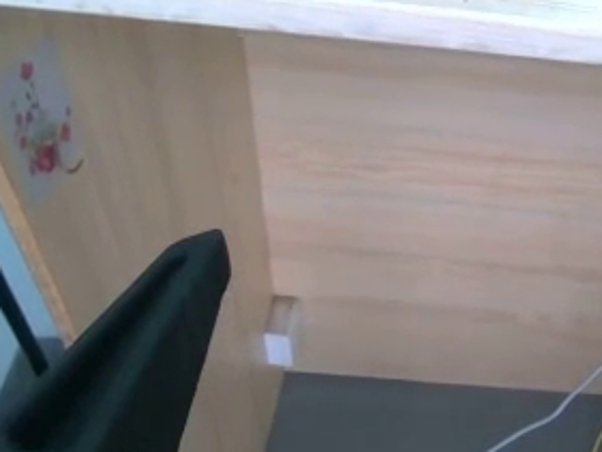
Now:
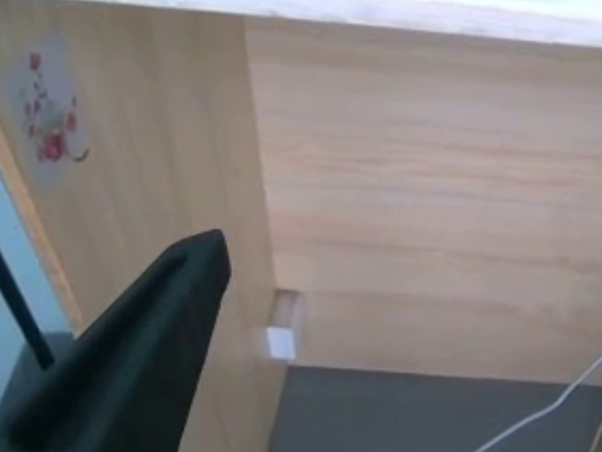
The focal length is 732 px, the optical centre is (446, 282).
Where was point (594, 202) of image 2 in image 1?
[595, 210]
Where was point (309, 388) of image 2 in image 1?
[306, 395]
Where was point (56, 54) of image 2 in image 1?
[49, 63]
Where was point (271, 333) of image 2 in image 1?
[267, 339]
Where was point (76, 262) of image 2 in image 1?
[68, 274]
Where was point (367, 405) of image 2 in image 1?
[364, 413]
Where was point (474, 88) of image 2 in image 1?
[475, 96]
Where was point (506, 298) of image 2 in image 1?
[505, 306]
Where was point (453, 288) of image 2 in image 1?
[451, 295]
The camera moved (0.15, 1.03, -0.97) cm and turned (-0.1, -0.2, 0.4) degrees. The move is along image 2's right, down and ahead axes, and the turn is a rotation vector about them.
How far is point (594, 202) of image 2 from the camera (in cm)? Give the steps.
Match in image 1: (595, 210)
Lens distortion: small
Corrected for the turn = (595, 210) rotated by (0.1, 0.2, -0.4) degrees = (597, 208)
Disparity in y = 208 - 202 = 6 px, too small to triangulate
Depth by eye ≈ 105.8 cm
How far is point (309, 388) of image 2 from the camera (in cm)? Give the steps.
Match in image 1: (306, 395)
Lens distortion: small
Corrected for the turn = (306, 395) rotated by (0.1, 0.2, -0.4) degrees = (309, 395)
Disparity in y = 395 - 388 = 7 px, too small to triangulate
Depth by eye ≈ 131.1 cm
